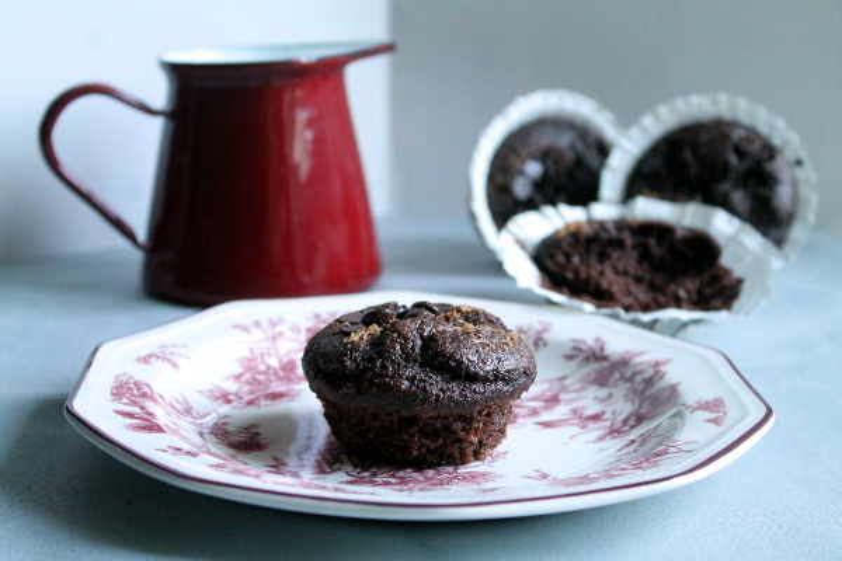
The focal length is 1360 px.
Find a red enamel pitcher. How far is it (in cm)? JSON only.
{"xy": [249, 176], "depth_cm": 52.2}
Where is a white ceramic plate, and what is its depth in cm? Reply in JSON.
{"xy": [291, 455], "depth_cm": 40.6}
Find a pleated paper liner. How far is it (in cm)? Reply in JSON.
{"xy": [714, 112], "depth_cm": 59.6}
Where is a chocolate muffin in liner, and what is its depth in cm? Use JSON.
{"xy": [646, 211], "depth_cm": 56.7}
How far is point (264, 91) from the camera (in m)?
0.52
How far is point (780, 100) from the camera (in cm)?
68.3
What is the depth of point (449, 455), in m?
0.40
